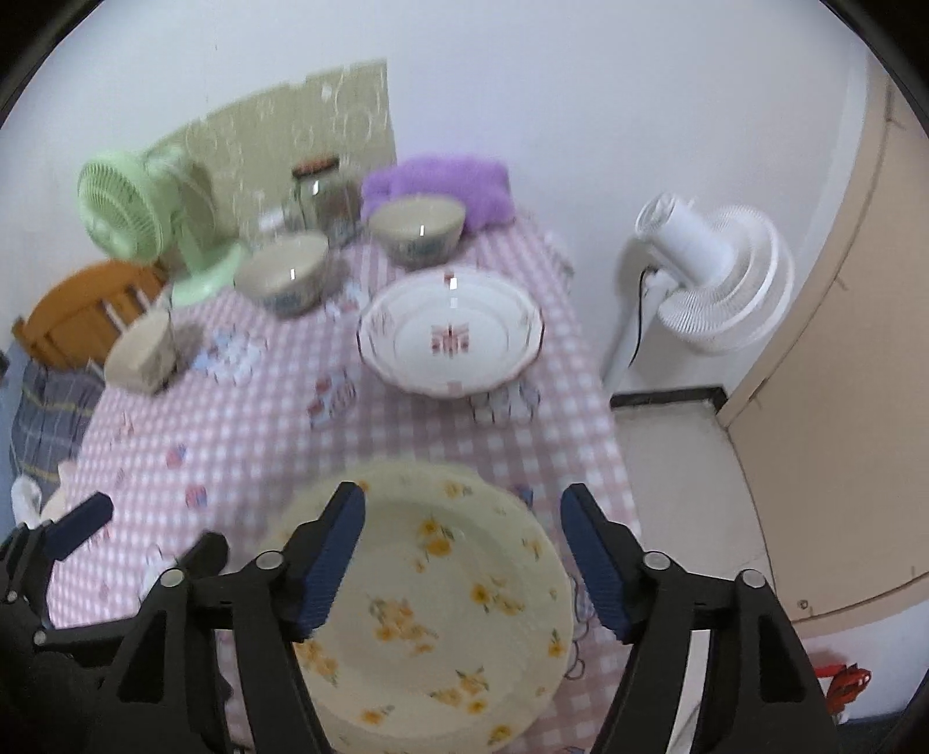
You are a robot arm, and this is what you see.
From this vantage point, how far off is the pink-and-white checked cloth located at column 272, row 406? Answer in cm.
Around 32.3 cm.
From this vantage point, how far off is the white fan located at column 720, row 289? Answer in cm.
Around 43.0 cm.
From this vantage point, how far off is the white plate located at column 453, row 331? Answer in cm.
Around 36.1 cm.
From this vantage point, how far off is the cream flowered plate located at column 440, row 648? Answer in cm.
Around 18.7 cm.
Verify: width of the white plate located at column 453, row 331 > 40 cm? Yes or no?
No.
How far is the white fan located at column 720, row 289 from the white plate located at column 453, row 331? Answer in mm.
429 mm or so.
